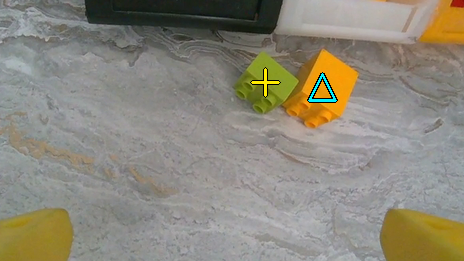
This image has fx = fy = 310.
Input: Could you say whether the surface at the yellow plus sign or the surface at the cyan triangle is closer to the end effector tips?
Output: the surface at the yellow plus sign
